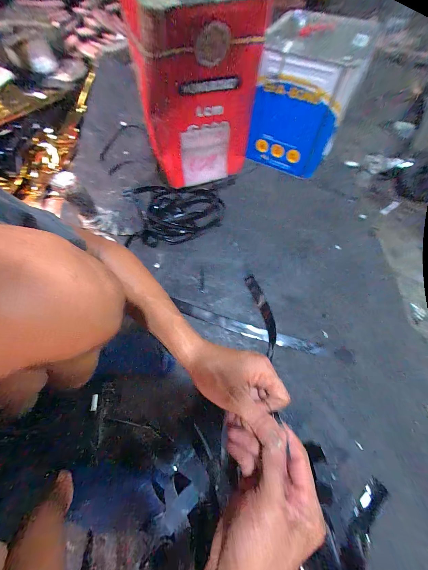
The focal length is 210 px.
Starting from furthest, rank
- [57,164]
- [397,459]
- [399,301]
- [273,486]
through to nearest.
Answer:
[57,164], [399,301], [397,459], [273,486]

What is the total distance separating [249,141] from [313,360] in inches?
24.85

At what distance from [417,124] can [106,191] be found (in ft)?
3.41

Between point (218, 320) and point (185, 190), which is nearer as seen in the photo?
point (218, 320)

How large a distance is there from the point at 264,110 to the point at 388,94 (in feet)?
1.34

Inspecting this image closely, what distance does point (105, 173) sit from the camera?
0.67 metres

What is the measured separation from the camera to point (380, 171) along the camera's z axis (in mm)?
653

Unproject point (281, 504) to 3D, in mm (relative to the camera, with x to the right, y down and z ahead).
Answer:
(54, 178, 171)

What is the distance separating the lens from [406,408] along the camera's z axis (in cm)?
41.4

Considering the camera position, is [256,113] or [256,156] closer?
[256,113]

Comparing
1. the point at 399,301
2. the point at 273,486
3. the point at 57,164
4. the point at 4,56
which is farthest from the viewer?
the point at 4,56

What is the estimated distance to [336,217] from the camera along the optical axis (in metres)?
0.57

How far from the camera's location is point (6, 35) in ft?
2.75

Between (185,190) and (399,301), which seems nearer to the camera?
(399,301)

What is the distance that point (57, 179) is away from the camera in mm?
442

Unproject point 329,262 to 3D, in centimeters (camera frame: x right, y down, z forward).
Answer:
(28.6, -5.7, 52.9)

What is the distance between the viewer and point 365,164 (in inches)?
26.05

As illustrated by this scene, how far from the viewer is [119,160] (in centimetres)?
67.8

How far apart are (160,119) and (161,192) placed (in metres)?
0.18

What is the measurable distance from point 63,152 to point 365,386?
103.8 centimetres

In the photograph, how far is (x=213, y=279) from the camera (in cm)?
55.8

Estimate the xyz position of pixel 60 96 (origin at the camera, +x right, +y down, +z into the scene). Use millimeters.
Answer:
(-567, -694, 780)

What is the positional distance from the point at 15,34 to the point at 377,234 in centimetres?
148.8
